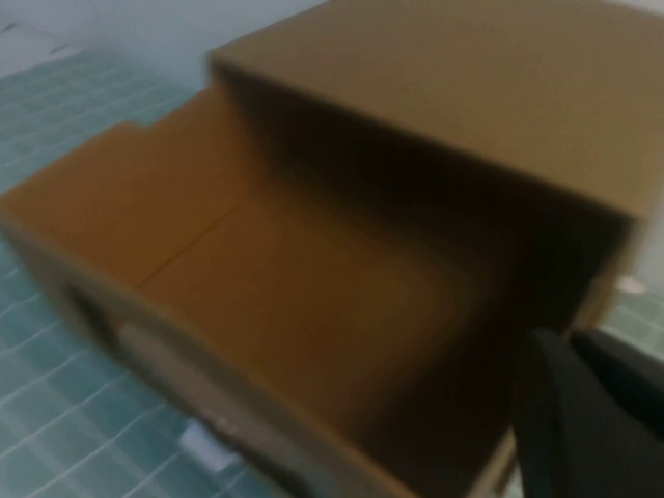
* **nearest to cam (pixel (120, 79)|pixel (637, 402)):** pixel (637, 402)
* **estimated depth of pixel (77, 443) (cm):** 50.2
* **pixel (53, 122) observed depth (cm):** 89.2
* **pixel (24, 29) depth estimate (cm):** 113.7
